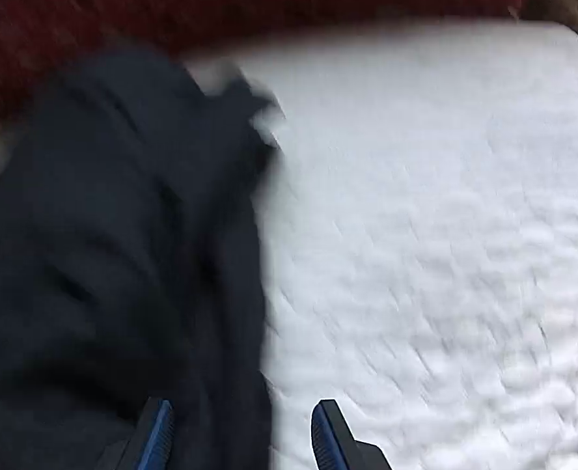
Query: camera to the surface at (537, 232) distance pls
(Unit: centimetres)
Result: 14.4 cm
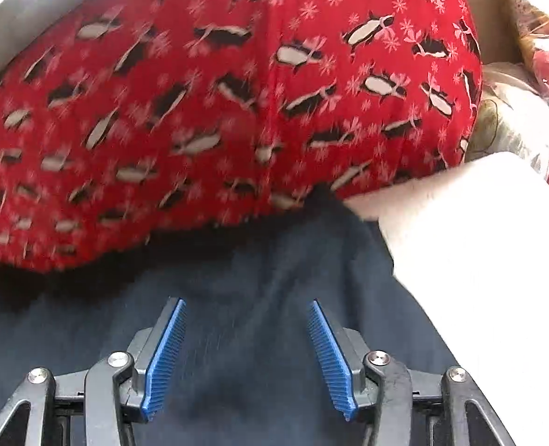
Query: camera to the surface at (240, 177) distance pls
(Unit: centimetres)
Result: 31.5 cm
